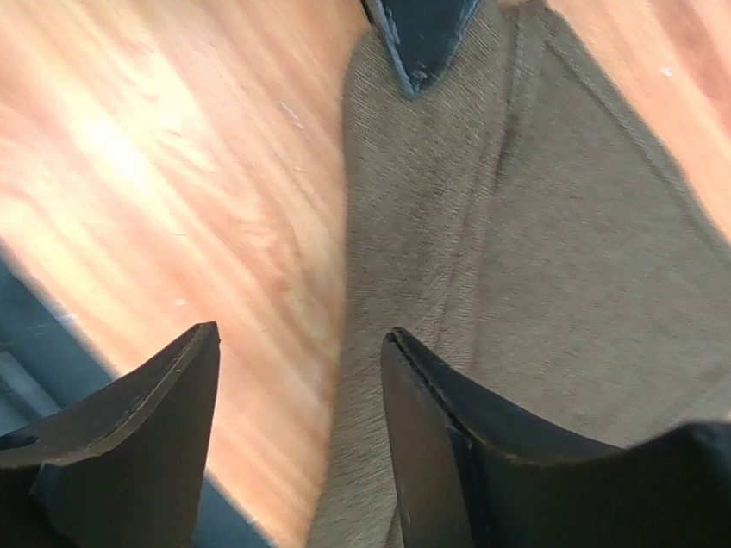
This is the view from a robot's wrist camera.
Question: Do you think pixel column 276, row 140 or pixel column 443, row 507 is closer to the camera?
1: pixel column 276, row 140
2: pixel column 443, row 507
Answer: 2

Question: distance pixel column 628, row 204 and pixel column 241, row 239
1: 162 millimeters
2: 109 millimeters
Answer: 1

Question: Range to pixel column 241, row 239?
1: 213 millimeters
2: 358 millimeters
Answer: 1

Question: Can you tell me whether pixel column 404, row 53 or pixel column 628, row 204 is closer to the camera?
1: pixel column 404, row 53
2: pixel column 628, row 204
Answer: 1

